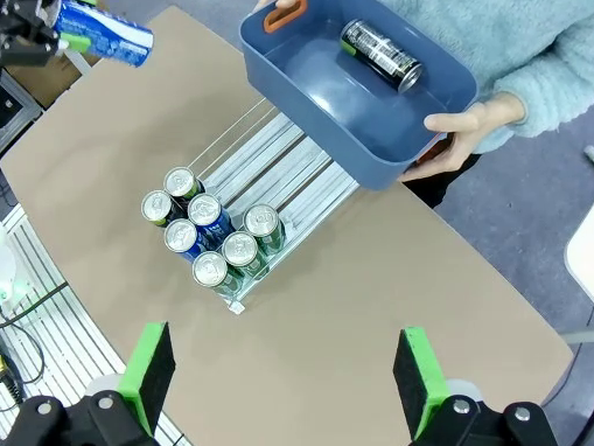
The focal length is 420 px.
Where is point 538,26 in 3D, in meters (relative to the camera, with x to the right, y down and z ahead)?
(0.328, -0.261, 0.456)

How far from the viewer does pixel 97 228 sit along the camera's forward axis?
0.78 m

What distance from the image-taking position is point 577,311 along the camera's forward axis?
5.048 feet

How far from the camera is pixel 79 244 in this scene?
30.31 inches

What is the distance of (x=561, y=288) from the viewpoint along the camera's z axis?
1.57 m

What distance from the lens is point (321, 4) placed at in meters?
0.58

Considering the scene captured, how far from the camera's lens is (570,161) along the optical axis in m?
1.72

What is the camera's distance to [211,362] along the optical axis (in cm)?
69.3

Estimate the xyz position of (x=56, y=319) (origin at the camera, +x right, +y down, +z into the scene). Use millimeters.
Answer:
(-564, 229, 860)

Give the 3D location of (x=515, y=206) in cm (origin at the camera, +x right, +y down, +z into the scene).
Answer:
(96.4, -7.3, 168.5)

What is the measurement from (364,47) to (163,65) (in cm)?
53.1

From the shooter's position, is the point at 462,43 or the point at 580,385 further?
the point at 580,385

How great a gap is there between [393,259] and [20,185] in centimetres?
82.4

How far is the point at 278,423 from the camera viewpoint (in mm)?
658

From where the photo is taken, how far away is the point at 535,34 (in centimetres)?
47.2

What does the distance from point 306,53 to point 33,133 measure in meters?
0.69

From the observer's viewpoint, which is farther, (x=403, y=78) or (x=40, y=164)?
(x=40, y=164)

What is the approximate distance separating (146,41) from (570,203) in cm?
189.7

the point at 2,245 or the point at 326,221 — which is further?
the point at 2,245

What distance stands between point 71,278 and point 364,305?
566mm

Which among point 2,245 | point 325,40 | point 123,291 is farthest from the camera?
point 2,245

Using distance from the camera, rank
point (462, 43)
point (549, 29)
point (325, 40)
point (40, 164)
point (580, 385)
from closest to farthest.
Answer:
point (549, 29)
point (462, 43)
point (325, 40)
point (40, 164)
point (580, 385)

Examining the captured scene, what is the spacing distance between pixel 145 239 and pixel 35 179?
0.33m
